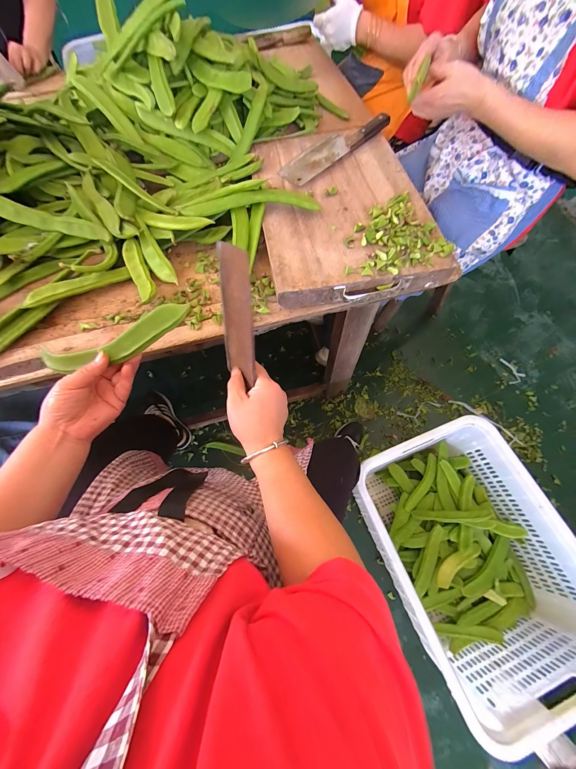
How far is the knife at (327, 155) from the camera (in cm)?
61.1
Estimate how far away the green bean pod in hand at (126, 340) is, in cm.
34.4
